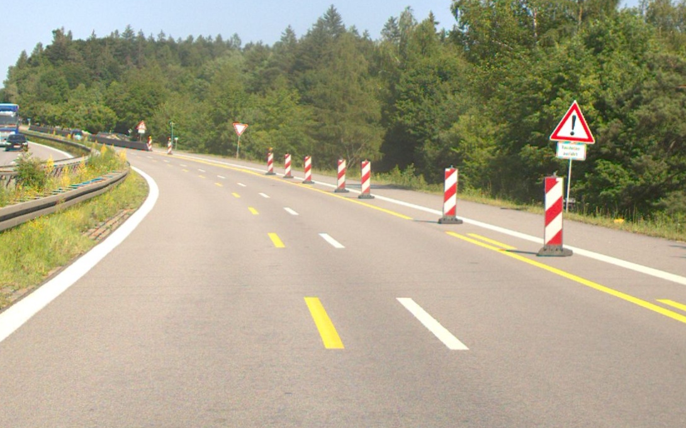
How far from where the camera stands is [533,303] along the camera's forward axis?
21145 mm

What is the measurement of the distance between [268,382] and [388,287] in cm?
945

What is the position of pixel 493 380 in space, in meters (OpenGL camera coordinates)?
(0.98, -1.08, -14.14)

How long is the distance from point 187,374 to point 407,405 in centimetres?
205

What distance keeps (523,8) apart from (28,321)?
59855mm

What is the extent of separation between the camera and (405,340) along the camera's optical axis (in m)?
17.1

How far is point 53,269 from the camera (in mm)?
25250

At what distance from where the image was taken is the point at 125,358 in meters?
15.3

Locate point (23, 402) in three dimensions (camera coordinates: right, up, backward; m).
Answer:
(-1.89, -1.11, -12.74)

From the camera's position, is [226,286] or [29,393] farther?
[226,286]

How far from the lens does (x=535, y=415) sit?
1232 cm

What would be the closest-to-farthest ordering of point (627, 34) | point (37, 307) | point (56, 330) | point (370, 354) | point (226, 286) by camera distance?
1. point (370, 354)
2. point (56, 330)
3. point (37, 307)
4. point (226, 286)
5. point (627, 34)

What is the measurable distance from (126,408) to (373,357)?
11.3 ft

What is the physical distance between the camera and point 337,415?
1220 cm

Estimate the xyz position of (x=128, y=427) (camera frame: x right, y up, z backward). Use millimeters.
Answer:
(-1164, -1148, -11667)

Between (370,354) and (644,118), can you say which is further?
(644,118)

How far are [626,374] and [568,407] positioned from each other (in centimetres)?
191

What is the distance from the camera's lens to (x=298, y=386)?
540 inches

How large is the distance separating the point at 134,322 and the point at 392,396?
18.4 ft

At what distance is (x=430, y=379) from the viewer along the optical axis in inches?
556

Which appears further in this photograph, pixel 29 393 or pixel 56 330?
pixel 56 330

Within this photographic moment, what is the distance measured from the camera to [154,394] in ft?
43.5

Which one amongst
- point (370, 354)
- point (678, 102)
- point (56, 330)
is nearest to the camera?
point (370, 354)
